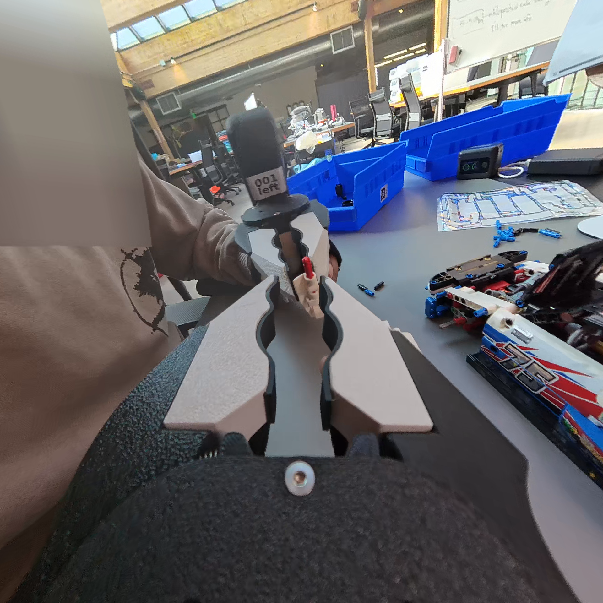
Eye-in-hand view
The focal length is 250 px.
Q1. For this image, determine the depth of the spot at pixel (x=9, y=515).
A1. approximately 0.145 m

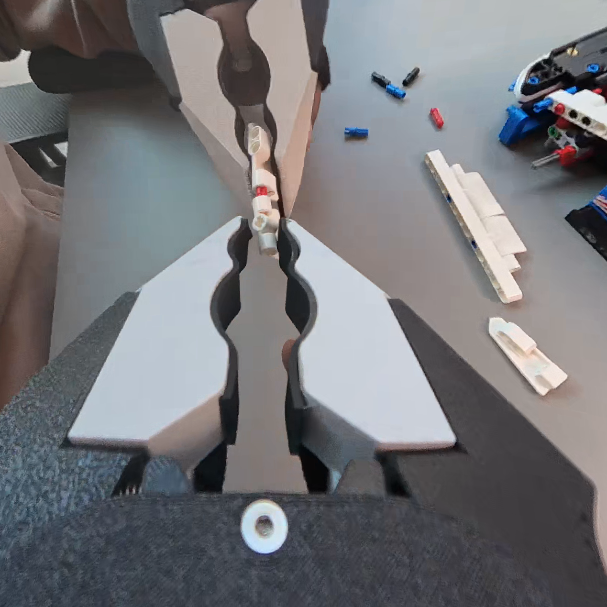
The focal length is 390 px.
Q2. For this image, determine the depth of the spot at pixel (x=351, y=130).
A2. approximately 0.254 m

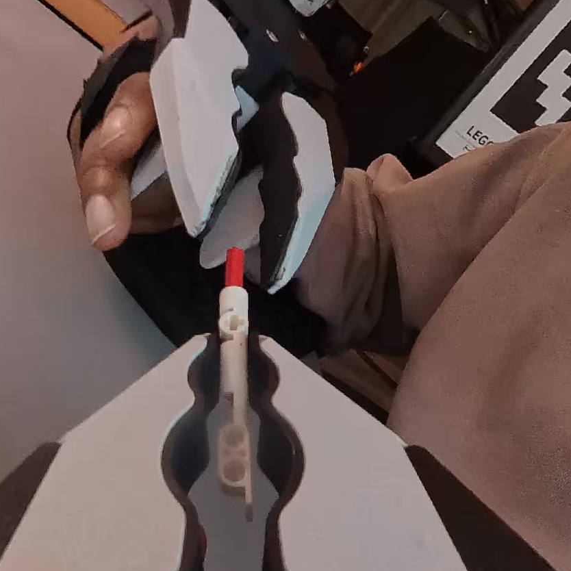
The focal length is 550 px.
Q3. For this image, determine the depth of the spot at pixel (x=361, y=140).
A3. approximately 1.290 m

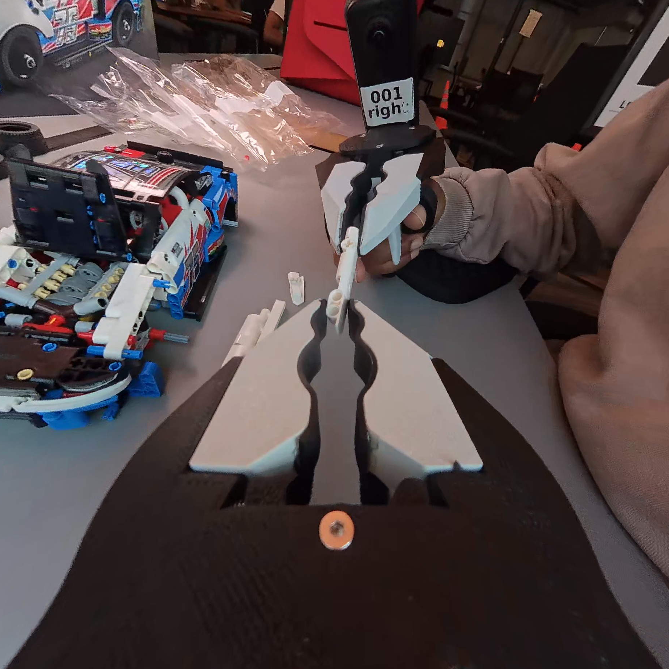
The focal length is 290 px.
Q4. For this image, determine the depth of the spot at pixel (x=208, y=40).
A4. approximately 1.096 m

